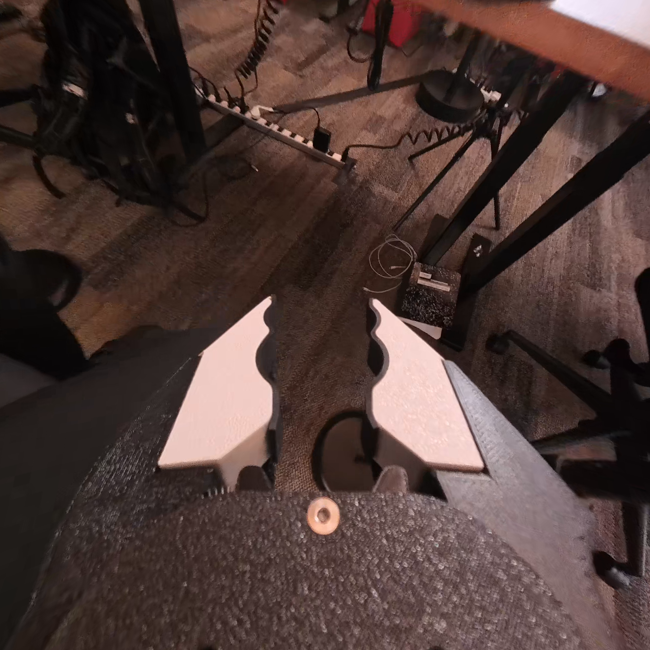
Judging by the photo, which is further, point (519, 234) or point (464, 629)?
point (519, 234)

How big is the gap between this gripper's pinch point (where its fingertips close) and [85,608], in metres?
0.131

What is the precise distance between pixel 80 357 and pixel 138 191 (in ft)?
2.395

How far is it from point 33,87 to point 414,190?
1.446 metres

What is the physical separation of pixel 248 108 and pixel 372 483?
161.2 centimetres

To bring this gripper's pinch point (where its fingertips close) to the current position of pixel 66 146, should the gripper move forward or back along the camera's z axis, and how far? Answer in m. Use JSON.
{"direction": "forward", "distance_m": 0.723}

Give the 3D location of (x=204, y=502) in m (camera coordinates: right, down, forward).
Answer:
(-0.023, 0.034, 0.052)

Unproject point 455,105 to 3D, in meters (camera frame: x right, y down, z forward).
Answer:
(0.708, -1.196, 1.483)

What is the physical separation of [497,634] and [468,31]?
308.0 cm

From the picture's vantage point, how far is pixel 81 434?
0.172 meters

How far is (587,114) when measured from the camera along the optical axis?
1828 mm

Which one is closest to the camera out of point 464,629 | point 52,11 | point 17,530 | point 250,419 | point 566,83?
point 464,629

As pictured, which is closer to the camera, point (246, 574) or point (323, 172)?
point (246, 574)

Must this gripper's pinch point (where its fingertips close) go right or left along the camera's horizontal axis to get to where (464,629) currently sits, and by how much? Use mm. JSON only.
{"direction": "right", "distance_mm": 19}

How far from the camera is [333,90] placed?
1473mm

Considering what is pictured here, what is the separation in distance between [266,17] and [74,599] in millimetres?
1420

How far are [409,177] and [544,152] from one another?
3.088 ft

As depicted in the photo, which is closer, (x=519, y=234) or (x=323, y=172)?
(x=519, y=234)

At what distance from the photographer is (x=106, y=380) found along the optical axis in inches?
8.07

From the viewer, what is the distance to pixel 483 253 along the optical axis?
109.0 centimetres

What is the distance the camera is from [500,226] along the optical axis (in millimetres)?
1194

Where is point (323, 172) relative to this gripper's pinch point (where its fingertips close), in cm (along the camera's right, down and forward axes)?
(-0.7, -64.8, 103.4)

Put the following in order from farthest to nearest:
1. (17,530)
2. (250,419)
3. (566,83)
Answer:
(566,83), (17,530), (250,419)

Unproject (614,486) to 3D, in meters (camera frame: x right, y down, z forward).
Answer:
(0.186, 0.104, 0.175)

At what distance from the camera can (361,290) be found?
3.155 ft

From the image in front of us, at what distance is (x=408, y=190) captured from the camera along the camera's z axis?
4.020ft

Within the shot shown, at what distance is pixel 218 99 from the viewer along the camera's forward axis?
48.08 inches
